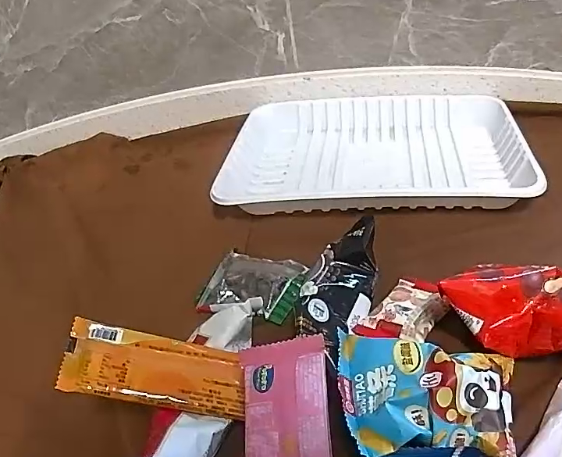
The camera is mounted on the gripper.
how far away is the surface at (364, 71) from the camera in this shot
60.0 cm
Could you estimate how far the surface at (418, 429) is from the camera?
23.8 cm
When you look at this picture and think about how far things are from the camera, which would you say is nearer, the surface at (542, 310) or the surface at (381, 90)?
the surface at (542, 310)
